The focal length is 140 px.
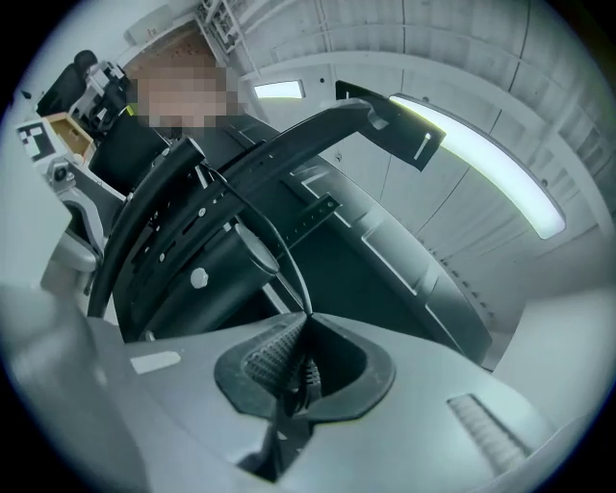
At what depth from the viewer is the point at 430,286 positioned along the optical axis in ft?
0.75

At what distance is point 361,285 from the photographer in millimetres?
227

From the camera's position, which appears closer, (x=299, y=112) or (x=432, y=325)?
(x=432, y=325)

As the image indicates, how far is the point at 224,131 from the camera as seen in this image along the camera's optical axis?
0.37m

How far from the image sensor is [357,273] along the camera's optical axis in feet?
0.77

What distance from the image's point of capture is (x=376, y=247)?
0.25 meters

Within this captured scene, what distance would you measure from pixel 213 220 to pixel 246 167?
3.14 inches

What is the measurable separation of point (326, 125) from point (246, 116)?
1.589 feet

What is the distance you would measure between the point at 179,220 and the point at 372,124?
1.018 feet

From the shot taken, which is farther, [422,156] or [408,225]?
[408,225]

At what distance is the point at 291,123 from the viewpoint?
2.06 metres

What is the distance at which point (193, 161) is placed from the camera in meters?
0.18

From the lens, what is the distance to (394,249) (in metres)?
0.25

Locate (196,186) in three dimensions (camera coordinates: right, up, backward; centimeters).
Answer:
(-18.4, 9.2, -18.8)

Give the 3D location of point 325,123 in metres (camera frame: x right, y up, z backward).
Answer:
(0.021, 0.171, -0.171)

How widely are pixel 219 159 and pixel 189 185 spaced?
0.604 feet

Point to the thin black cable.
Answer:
[298, 274]

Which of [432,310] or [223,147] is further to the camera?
[223,147]
